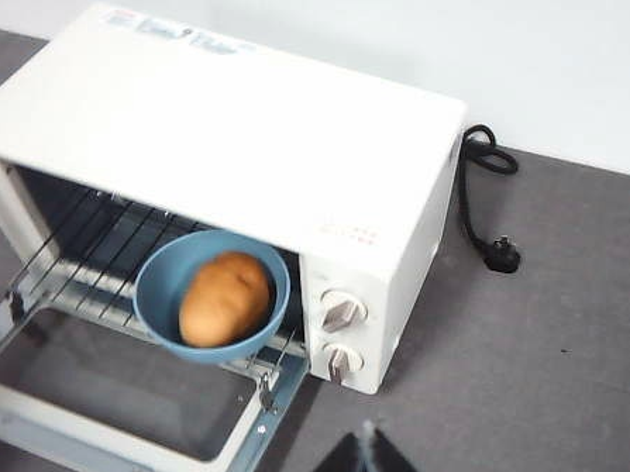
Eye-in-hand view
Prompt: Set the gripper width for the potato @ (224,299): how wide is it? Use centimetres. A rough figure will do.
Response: 7

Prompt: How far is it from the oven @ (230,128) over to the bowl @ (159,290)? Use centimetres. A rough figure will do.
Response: 14

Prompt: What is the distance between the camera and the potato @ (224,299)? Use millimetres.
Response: 481

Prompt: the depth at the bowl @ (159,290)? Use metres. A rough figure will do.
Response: 0.51

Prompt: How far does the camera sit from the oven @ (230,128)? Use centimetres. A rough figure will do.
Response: 50

